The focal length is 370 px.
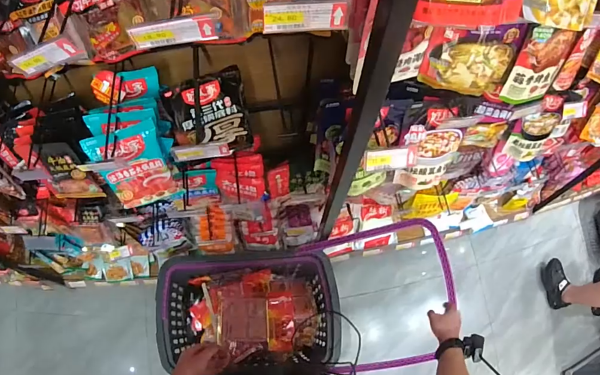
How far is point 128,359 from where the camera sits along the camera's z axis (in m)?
1.419

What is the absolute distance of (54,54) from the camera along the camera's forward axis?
347 millimetres

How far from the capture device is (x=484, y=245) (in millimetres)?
1689

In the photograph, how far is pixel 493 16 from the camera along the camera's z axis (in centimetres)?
35.3

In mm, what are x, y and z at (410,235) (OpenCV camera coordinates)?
(495, 220, 1595)

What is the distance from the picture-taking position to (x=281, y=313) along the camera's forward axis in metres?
1.178

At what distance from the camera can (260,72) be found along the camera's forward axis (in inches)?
36.49

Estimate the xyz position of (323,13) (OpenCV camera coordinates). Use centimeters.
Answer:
(2.8, -19.4, 38.2)

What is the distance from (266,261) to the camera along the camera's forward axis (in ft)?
3.941

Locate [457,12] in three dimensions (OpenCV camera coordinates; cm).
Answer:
(17.7, -18.5, 34.5)

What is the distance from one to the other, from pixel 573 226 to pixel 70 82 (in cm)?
228.6

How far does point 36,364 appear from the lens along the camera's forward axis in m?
1.356

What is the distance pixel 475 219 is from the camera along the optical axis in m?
1.577
